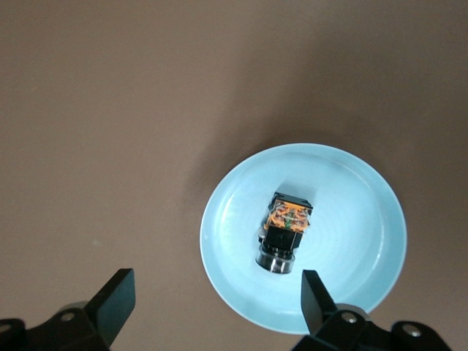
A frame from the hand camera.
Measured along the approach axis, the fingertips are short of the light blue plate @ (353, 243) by 10.4 cm.
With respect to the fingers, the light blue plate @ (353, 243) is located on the right.
